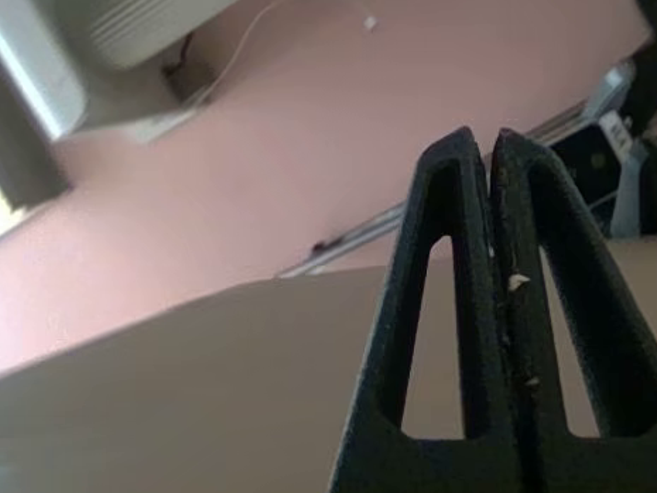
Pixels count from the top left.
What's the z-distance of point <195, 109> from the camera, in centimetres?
159.7 cm from the camera.
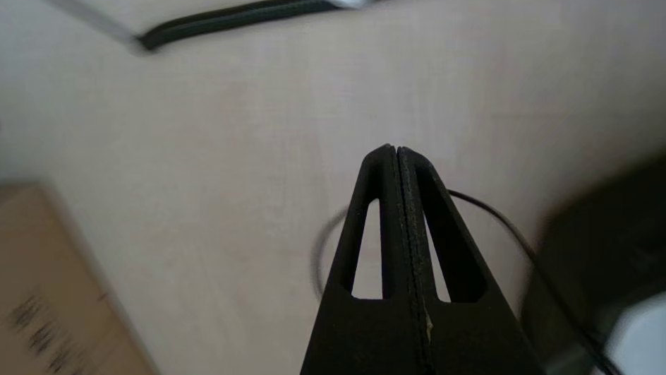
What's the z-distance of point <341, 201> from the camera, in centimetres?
57.1 cm from the camera.
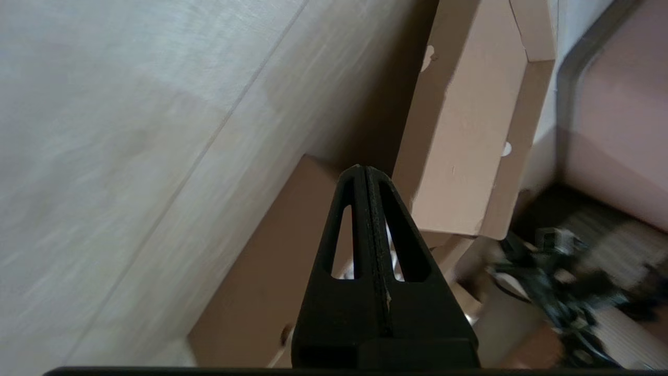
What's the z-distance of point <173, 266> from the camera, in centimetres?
35.9 cm from the camera.
